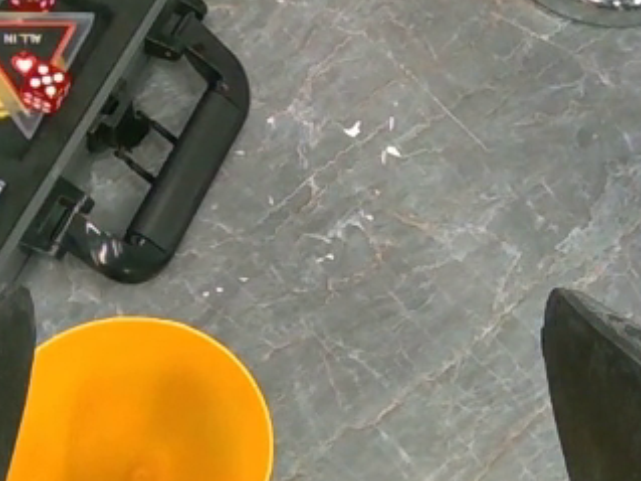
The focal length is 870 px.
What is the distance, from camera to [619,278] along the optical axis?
0.480 metres

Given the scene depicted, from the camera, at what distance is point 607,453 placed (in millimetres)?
120

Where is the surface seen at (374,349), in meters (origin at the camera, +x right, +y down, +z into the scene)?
(0.027, 0.055, 0.446)

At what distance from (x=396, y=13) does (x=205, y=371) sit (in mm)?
307

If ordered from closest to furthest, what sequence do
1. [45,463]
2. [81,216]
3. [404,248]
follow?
[45,463]
[81,216]
[404,248]

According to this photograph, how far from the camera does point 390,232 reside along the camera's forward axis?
1.536 feet

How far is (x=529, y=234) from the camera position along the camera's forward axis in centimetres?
48.1

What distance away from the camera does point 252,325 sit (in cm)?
44.1

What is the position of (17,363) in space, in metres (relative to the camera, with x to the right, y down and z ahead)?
(-0.049, 0.019, 0.138)

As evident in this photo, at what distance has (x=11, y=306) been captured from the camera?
13.6cm

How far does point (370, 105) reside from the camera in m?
0.491

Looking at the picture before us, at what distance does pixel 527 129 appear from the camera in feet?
1.646

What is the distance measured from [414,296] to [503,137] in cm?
11.1

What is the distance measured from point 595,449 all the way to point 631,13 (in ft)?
1.515

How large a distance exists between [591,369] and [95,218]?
350 millimetres

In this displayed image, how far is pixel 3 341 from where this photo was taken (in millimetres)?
132

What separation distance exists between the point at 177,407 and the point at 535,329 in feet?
0.773

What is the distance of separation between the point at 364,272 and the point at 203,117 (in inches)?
4.58

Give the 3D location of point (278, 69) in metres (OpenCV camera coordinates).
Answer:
(-0.024, -0.097, 0.490)

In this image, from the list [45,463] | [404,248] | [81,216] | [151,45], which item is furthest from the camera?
[404,248]

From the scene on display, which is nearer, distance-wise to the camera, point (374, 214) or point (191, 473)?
point (191, 473)

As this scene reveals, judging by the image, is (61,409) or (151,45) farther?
(151,45)

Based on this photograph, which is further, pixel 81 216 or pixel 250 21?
pixel 250 21
